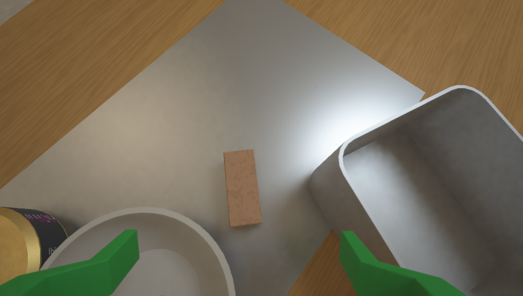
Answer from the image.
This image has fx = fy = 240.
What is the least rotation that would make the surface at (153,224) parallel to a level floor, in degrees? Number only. 54
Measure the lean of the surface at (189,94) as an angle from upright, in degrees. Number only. 90
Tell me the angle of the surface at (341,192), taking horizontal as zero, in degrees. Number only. 90
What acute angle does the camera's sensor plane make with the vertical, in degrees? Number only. 71
